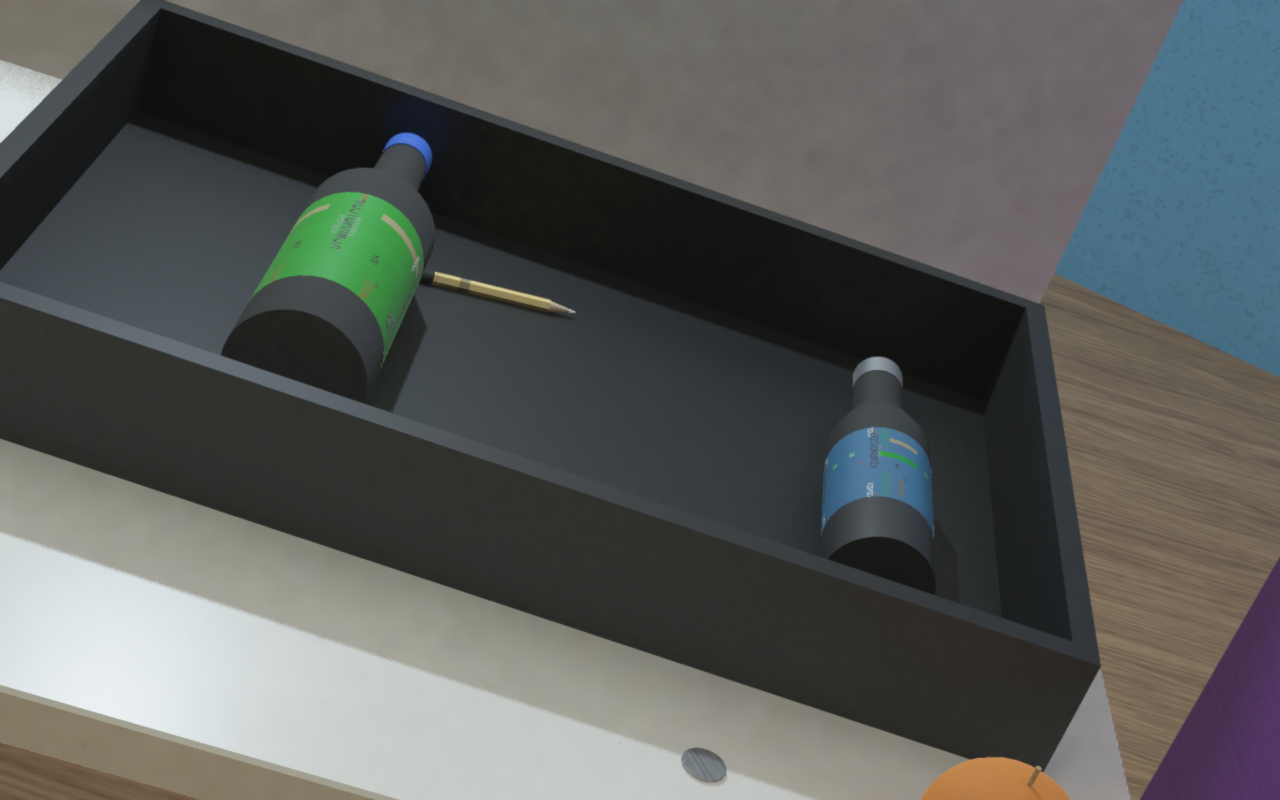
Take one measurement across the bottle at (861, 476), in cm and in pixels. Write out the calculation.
True span ≈ 5.8 cm
Edge pixels: (824, 476), (931, 476)
Span in pixels = 931 - 824 = 107 px
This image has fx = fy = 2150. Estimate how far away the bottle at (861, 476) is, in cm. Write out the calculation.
Distance from the camera = focal length · true span / span in pixels = 2150 · 5.8 / 107 = 116.5 cm
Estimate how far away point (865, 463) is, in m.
1.159
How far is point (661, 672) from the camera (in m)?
1.039
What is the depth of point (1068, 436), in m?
2.861
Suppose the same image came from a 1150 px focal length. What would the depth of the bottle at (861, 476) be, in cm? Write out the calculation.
Distance from the camera = focal length · true span / span in pixels = 1150 · 5.8 / 107 = 62.3 cm
